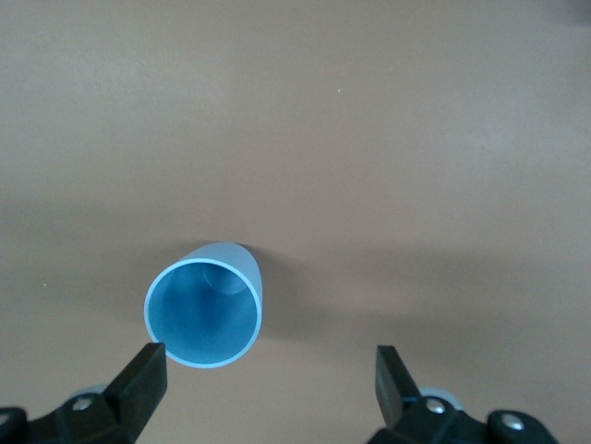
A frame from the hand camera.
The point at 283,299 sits 35 centimetres from the camera.
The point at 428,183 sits 33 centimetres from the camera.
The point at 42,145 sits 33 centimetres from the camera.
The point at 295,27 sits 31 centimetres from the camera.
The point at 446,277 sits 34 centimetres from the camera.
